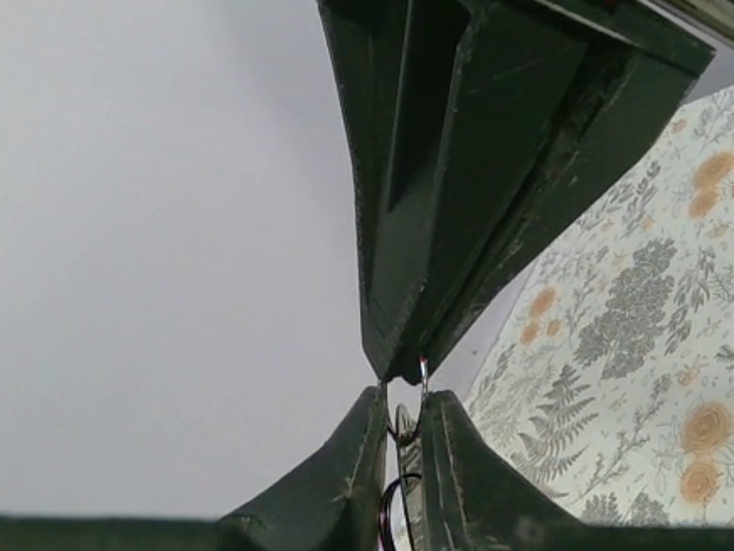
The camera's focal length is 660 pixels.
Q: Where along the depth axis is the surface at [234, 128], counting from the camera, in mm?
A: 710 millimetres
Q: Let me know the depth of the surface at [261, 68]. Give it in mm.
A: 726 millimetres
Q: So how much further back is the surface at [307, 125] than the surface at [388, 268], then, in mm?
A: 604 millimetres
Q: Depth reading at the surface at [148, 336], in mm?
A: 662 millimetres
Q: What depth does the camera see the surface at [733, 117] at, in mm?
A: 624 millimetres
